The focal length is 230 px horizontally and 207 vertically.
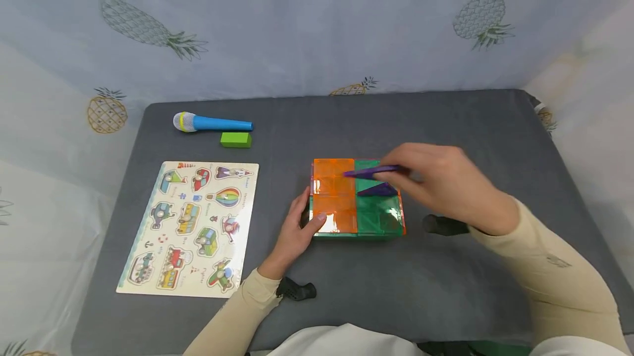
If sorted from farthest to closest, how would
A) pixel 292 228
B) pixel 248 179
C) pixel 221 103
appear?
pixel 221 103 > pixel 248 179 > pixel 292 228

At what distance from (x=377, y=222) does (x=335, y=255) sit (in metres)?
0.12

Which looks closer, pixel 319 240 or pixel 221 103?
pixel 319 240

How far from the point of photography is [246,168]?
1.689 feet

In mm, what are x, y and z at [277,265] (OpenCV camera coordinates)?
(-65, 157, 365)

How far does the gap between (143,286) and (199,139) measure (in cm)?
35.2

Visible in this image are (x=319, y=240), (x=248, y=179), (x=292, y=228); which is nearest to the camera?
(x=292, y=228)

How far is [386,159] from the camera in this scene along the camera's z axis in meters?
0.27

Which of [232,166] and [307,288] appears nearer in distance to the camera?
[307,288]

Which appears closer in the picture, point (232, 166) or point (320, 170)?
point (320, 170)

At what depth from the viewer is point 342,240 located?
44.0 cm

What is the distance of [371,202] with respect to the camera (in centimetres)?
40.8

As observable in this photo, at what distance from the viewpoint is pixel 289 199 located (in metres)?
0.49

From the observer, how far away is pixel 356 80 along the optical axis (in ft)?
1.85

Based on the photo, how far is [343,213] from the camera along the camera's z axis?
39.6cm

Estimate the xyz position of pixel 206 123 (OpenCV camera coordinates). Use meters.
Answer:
(-0.260, -0.142, 0.535)

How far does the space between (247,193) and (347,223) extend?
0.23 metres

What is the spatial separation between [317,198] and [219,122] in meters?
0.33

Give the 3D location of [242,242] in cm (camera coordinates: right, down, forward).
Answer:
(-14.9, 14.5, 45.4)

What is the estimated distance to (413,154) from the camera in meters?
0.24

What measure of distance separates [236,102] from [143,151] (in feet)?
0.84

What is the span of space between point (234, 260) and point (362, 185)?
29.3 cm

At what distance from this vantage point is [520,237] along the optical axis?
0.756 feet
